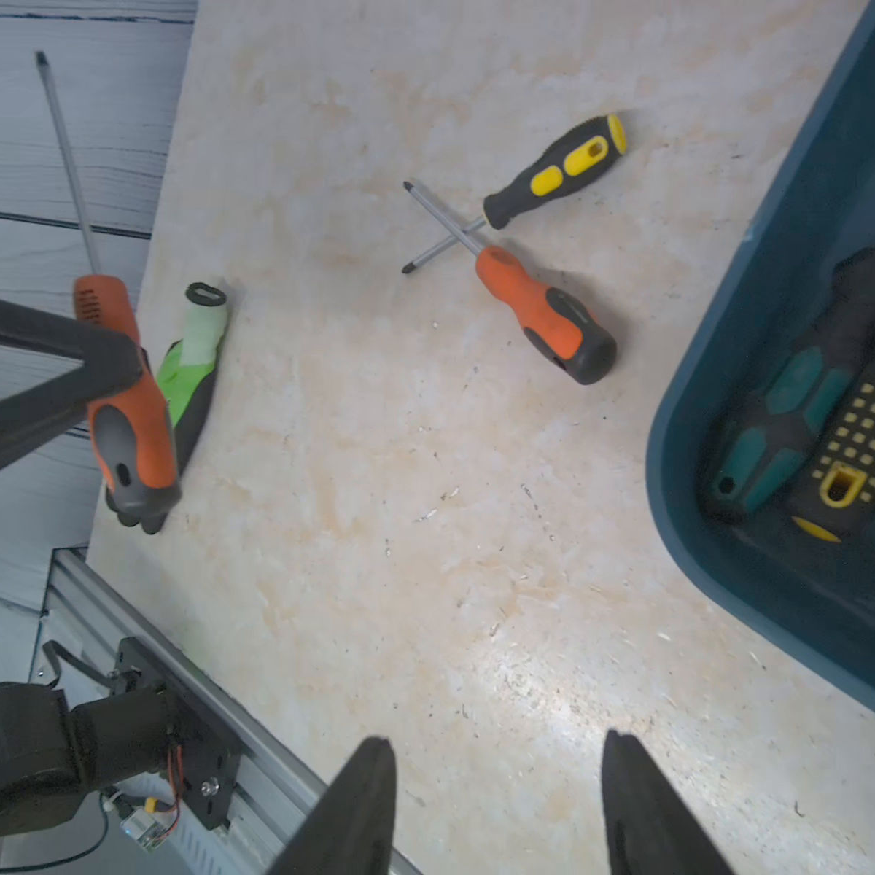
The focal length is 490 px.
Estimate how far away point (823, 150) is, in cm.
16.5
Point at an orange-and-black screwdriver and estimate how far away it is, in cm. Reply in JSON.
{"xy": [127, 421], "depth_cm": 18.1}
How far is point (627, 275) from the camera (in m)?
0.254
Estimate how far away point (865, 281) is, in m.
0.180
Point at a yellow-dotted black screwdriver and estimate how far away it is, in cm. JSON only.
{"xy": [585, 153], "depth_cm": 24.6}
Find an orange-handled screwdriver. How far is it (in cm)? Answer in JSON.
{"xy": [561, 326], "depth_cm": 23.8}
